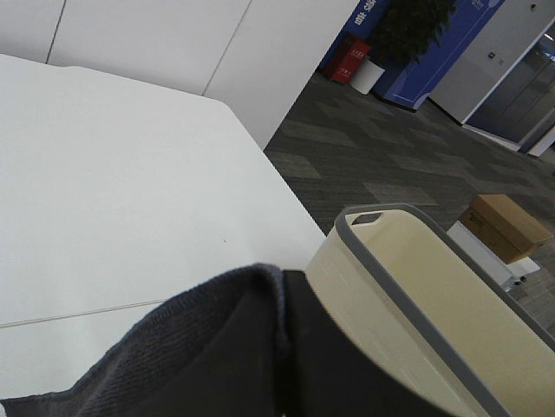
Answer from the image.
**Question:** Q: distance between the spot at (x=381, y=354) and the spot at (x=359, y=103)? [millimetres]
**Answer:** My estimate is 4538mm.

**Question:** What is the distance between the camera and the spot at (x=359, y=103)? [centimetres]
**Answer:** 481.3cm from the camera.

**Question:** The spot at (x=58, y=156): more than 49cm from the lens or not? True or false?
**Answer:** True

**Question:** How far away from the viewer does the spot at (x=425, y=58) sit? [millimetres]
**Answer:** The camera is 5229mm from the spot at (x=425, y=58).

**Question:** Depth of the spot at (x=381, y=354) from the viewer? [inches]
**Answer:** Depth: 19.6in.

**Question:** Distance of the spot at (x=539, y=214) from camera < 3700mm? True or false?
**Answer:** False

